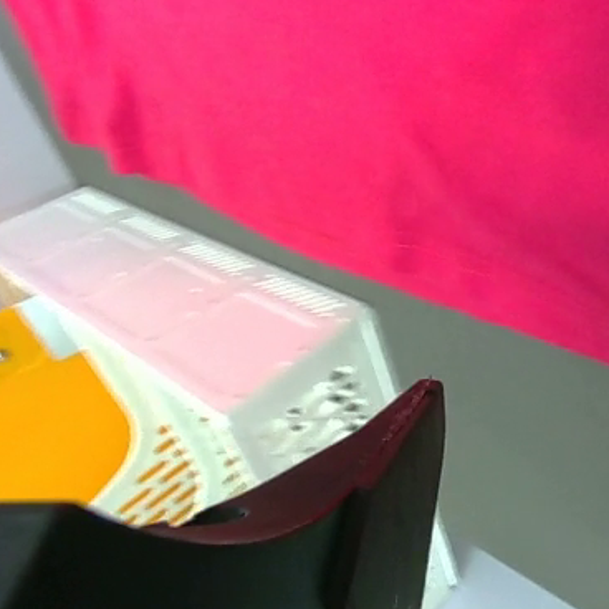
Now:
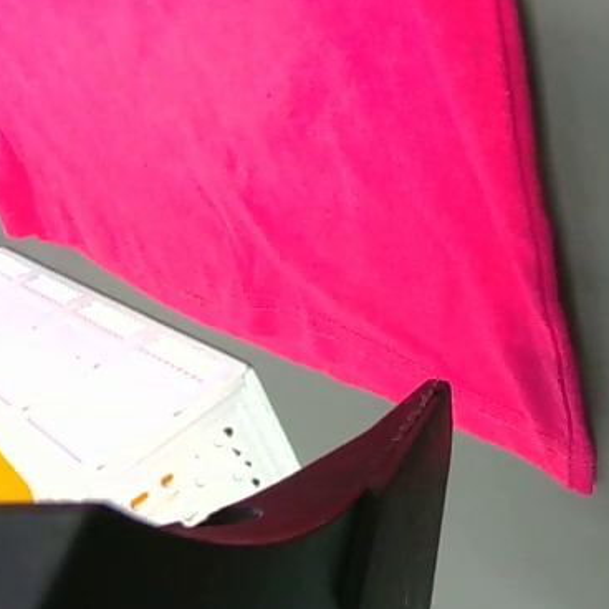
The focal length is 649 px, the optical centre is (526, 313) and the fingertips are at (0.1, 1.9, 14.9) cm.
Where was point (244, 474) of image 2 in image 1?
[353, 410]
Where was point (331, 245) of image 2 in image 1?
[509, 183]
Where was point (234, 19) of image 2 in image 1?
out of view
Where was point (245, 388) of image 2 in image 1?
[359, 328]
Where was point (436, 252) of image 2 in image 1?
out of view
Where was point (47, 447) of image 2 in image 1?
[181, 376]
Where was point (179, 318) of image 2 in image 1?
[295, 257]
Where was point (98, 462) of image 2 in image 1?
[235, 391]
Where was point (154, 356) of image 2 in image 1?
[260, 296]
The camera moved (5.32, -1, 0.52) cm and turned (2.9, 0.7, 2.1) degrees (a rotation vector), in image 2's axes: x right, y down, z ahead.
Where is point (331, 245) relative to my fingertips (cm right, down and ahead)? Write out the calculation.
Match in image 1: (509, 183)
Lens distortion: small
Without the rotation = (509, 183) rotated by (-2.9, -0.7, -2.1) degrees = (497, 218)
Shift in x = 497 - 331 = 166 px
Pixels from centre = 497 - 526 = -29 px
Depth = (focal length × move right - pixels from centre × move ahead) / shift = (649 × 5.32 - (-29) × 0.52) / 166 = (3452.68 - (-15.08)) / 166 = 3467.76 / 166 = 20.9 cm
Right of the camera = (x - centre x) × depth / focal length = (331 - 526) × 20.9 / 649 = -6.3 cm
Down from the camera = (y - centre y) × depth / focal length = (245 - 313) × 20.9 / 649 = -2.2 cm
From the fingertips = (right, down, depth) - fingertips = (-6.3, -2.2, 20.9) - (0.1, 1.9, 14.9) = (-6.4, -4.1, 6.0) cm
If I closed now, would that point be between the fingertips? no
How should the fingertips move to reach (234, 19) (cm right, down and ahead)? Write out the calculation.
Match in image 1: out of view, so can't triangulate
Estimated depth ≈ 17.5 cm
Right of the camera ≈ -8.0 cm
Down from the camera ≈ -8.1 cm
From the fingertips = (right, down, depth) - fingertips = (-8.0, -8.1, 17.5) - (0.1, 1.9, 14.9) = (-8.1, -10.0, 2.6) cm
If I closed now, would that point be between the fingertips? no
